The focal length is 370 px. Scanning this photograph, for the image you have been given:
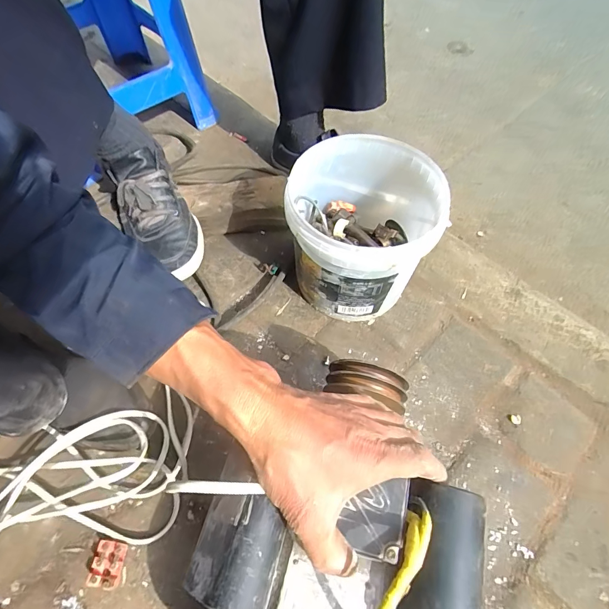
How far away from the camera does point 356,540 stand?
0.265 m

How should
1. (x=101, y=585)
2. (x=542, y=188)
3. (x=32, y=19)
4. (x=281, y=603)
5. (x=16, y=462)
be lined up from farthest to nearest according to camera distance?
(x=542, y=188) → (x=16, y=462) → (x=101, y=585) → (x=32, y=19) → (x=281, y=603)

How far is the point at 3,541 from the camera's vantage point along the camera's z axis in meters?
0.443

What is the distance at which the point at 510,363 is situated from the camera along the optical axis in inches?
22.11

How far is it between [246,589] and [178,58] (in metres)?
0.845

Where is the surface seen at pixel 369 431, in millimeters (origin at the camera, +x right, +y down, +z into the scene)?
(49, 94, 277)

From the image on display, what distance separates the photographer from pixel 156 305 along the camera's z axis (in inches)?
10.70

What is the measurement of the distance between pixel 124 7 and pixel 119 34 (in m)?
0.071

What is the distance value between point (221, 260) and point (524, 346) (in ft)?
1.658

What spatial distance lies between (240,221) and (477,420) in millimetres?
481

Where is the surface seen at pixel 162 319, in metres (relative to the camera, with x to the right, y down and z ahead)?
(-0.102, 0.011, 0.268)

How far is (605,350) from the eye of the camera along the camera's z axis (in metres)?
0.573

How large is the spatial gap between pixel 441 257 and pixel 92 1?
1017mm

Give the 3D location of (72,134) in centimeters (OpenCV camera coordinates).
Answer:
(-24.6, -18.1, 39.7)

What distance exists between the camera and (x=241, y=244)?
2.180ft

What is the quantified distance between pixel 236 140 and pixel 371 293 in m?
0.536

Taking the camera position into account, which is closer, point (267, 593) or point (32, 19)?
point (267, 593)

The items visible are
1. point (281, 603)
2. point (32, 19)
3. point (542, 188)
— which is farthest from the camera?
point (542, 188)

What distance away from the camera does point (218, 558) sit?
0.884 ft

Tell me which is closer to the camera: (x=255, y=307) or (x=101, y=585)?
(x=101, y=585)

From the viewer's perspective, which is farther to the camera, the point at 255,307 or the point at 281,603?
the point at 255,307

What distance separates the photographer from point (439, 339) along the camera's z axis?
574mm

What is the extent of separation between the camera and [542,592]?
16.86 inches
